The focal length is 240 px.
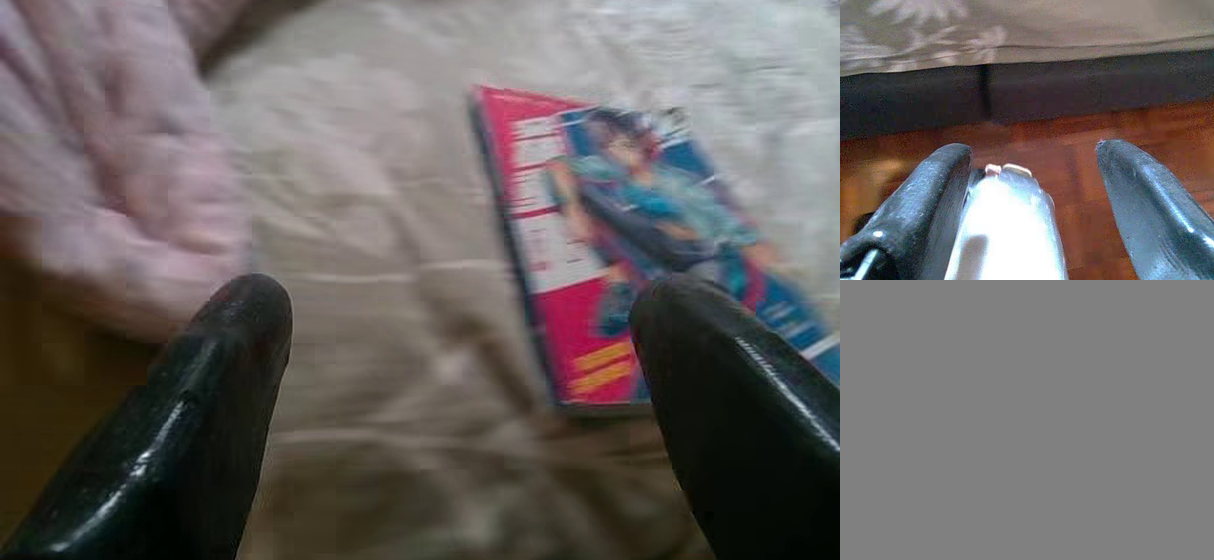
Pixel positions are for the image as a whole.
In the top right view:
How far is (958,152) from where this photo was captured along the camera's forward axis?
0.274 ft

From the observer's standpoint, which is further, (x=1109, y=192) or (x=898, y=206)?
(x=1109, y=192)

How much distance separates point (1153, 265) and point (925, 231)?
61mm

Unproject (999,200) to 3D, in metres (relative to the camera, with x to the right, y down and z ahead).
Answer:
(-0.018, 0.043, 0.162)

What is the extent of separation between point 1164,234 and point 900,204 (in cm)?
6.6

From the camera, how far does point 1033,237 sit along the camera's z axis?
0.466 feet

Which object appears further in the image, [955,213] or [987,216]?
[987,216]

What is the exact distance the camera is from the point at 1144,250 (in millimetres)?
68

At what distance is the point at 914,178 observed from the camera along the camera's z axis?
2.55 inches

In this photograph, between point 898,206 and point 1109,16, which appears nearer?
point 898,206

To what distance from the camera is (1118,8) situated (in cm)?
26.9

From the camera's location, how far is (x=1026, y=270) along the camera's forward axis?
0.407ft

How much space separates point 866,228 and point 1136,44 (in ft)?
1.254

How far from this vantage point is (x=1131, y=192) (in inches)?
2.80

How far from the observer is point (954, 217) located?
0.074m

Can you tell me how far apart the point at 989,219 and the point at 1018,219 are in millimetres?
19

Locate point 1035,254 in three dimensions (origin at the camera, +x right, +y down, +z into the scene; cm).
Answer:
(0.5, 6.6, 13.2)
